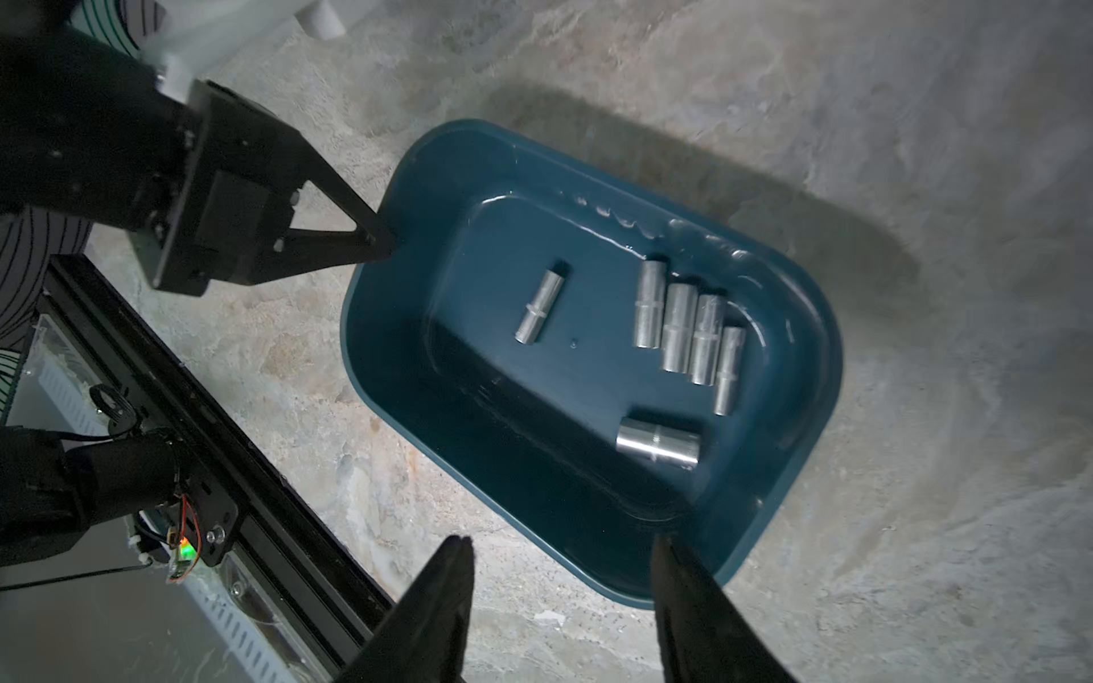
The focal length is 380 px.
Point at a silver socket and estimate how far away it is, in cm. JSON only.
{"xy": [646, 439], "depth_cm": 22.8}
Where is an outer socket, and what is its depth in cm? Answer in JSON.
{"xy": [681, 304], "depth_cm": 22.0}
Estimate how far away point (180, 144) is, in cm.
14.2
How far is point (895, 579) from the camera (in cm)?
19.6
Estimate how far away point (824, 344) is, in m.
0.154
